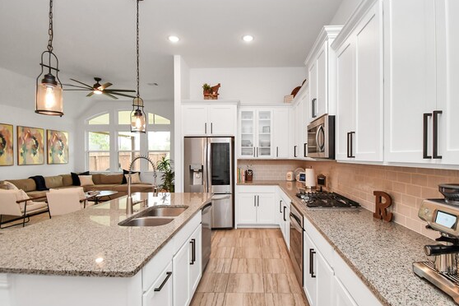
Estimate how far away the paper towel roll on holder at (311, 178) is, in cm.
348.2
